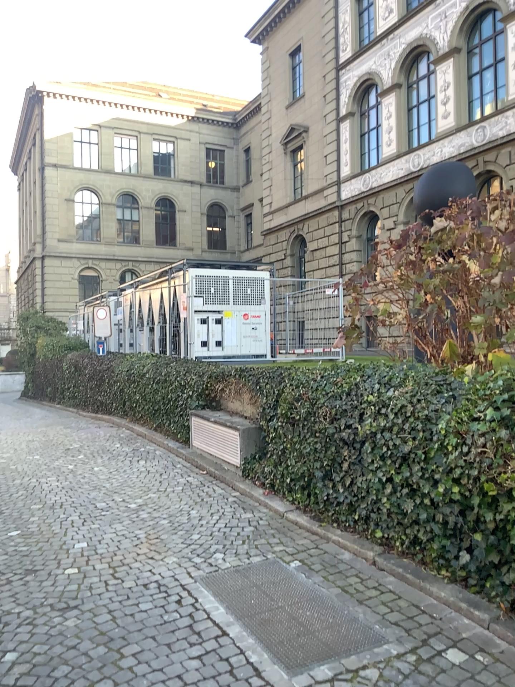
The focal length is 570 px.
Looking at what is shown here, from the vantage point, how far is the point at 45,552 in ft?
14.3

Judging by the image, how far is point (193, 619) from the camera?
10.9 ft

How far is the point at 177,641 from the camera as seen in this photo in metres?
3.11

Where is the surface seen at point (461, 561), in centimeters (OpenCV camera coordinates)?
(127, 139, 352)

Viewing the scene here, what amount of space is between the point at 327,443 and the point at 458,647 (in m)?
2.14

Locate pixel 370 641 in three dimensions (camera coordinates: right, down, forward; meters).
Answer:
(0.61, 1.63, 3.04)

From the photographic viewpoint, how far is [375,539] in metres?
4.27

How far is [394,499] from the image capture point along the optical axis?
4086 mm

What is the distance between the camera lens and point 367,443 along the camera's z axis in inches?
175

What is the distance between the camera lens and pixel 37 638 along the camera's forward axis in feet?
10.3

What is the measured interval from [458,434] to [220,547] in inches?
80.0

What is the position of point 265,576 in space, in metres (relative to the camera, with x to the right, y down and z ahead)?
(0.06, 1.63, 3.84)

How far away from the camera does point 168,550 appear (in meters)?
4.37

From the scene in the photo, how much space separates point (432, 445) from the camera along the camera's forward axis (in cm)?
376
